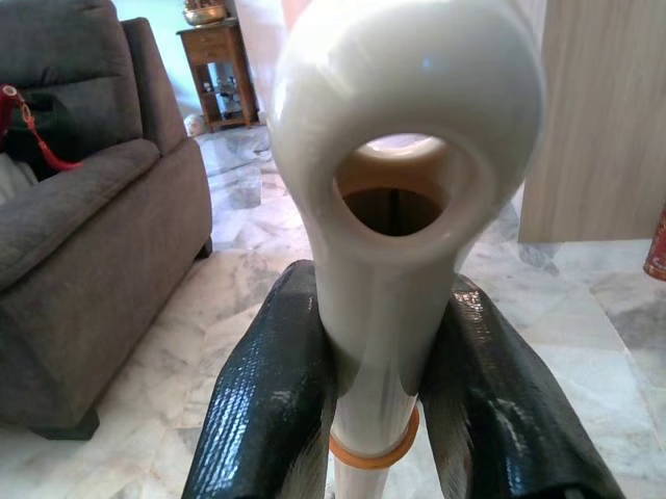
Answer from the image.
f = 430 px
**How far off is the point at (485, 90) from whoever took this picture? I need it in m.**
Approximately 0.065 m.

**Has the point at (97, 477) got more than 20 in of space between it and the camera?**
yes

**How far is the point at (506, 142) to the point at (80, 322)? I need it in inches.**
My estimate is 41.3 in.

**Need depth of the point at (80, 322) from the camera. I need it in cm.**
Approximately 91.8 cm.

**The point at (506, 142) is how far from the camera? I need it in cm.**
Roughly 6.9 cm.

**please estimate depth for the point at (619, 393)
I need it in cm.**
Roughly 90.9 cm.

